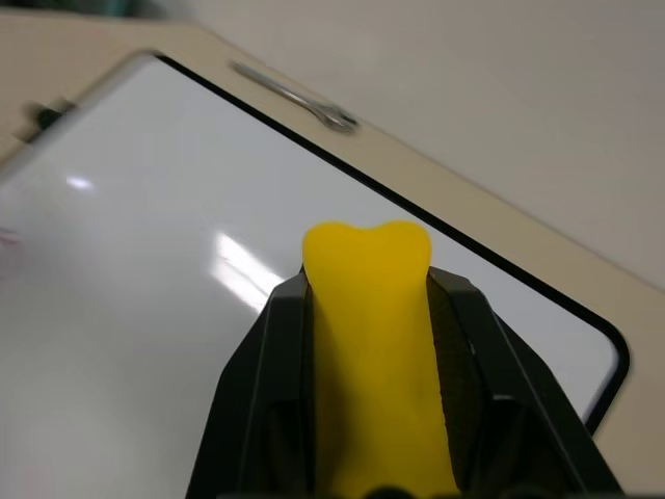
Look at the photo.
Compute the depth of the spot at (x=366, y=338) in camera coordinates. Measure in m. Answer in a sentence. The spot at (x=366, y=338) lies at roughly 0.089 m from the camera.
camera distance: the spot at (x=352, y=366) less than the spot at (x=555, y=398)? No.
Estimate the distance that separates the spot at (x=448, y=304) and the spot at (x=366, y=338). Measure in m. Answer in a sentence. The straight-line distance between the spot at (x=448, y=304) and the spot at (x=366, y=338) is 0.019 m.
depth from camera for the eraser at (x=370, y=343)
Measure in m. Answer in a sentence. From the viewpoint of this photo, the eraser at (x=370, y=343) is 0.089 m away.
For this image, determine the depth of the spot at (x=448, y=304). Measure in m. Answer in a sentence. From the viewpoint of this photo, the spot at (x=448, y=304) is 0.081 m away.
